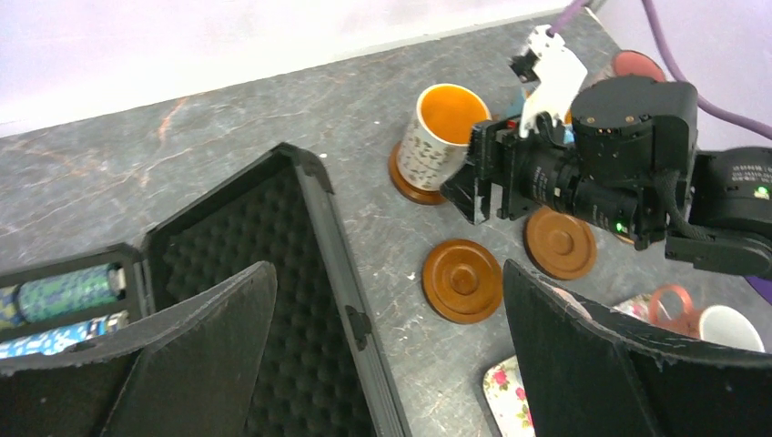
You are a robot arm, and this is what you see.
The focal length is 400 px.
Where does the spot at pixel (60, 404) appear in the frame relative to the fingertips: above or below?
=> Below
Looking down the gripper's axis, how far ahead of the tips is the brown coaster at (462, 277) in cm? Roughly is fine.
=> 18 centimetres
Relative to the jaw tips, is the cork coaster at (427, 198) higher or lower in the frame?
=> Higher
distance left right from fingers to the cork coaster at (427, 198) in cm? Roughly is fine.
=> 5 centimetres right
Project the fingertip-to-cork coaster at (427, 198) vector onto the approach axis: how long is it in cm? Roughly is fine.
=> 28 centimetres
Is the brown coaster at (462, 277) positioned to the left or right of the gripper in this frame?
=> Right
